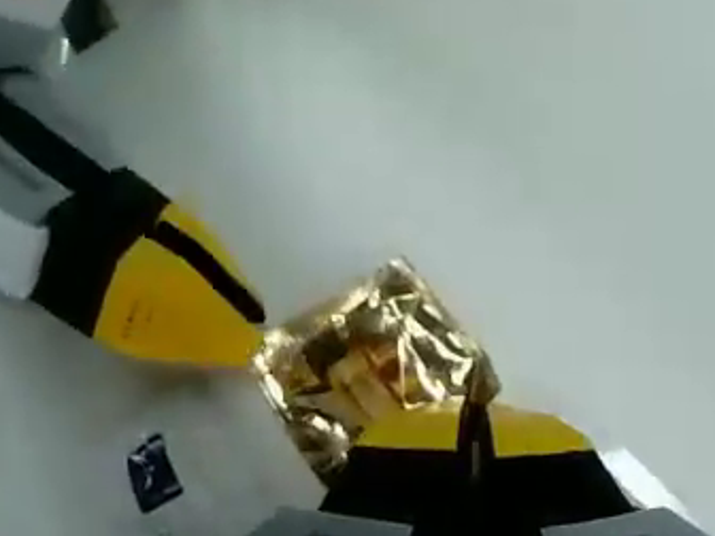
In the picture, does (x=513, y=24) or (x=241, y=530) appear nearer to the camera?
(x=241, y=530)

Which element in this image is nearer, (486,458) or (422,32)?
(486,458)

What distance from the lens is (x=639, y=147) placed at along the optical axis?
162mm

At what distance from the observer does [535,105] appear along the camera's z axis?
0.185 meters

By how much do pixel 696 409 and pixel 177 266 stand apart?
0.157m

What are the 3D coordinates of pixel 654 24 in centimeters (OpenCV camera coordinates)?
(18.2, -15.4, 20.9)

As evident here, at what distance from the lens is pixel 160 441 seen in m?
0.139

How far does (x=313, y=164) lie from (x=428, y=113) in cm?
5.7

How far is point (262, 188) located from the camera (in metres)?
0.187

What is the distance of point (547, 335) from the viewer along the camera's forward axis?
0.434 ft

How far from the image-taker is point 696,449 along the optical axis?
101 millimetres

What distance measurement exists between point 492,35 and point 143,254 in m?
0.213

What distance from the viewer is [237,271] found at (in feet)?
0.479

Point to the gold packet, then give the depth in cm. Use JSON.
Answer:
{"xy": [369, 349], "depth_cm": 14.0}

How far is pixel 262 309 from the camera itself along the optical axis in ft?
0.498

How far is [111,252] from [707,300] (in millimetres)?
183

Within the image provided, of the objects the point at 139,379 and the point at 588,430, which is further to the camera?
the point at 139,379

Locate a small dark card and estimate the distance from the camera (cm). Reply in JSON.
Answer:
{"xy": [152, 473], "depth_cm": 13.3}

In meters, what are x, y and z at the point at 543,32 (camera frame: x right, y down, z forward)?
(0.101, -0.134, 0.215)
